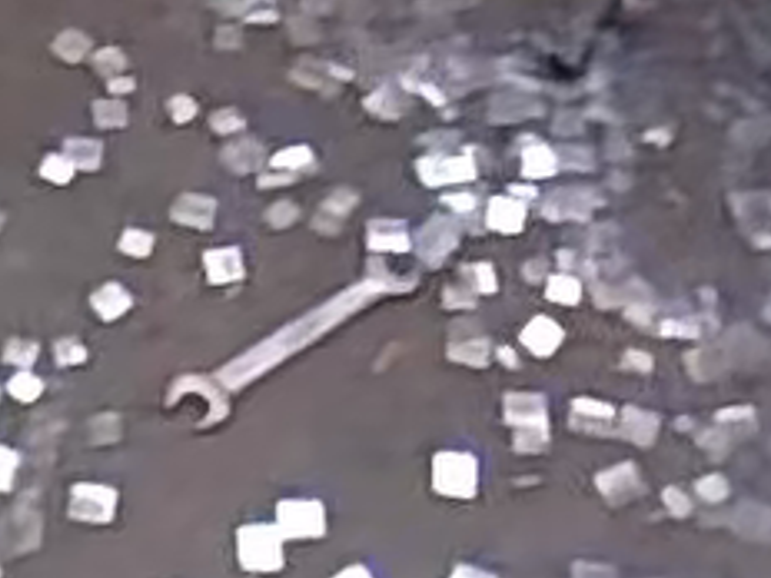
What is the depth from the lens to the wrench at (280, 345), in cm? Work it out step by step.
Edges: (168, 414), (420, 274)
Real size across the view ≈ 20.9 cm
Size in the image = sqrt((420 - 168)^2 + (414 - 274)^2) = 288 px
Focal length ≈ 2350 px
Depth = focal length * real size / size in the image = 2350 * 20.9 / 288 = 170.5 cm
